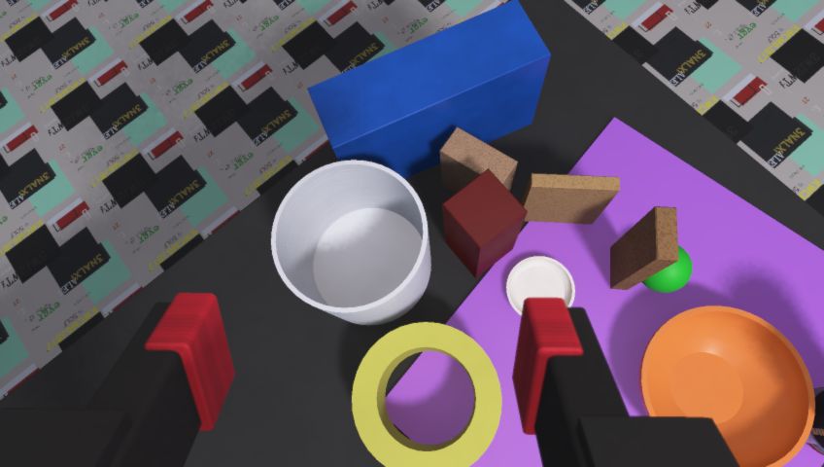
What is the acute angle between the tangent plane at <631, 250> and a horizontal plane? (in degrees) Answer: 90
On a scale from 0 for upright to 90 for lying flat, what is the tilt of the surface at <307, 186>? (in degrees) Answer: 2
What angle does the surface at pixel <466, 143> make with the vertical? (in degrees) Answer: 90
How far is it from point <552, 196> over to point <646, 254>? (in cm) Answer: 8.3
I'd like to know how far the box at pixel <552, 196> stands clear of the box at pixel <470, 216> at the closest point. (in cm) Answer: 2.2
